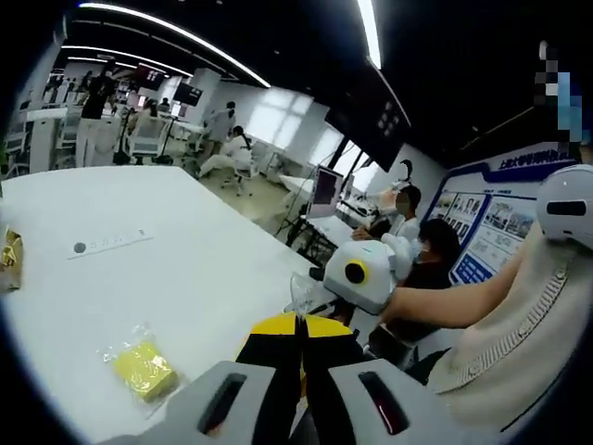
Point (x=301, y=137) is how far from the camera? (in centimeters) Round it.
It's roughly 485 cm from the lens.
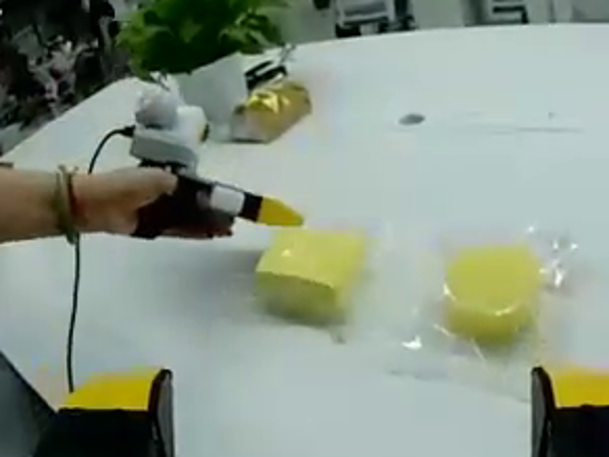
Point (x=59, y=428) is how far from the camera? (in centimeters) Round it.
It's roughly 8 cm from the lens.
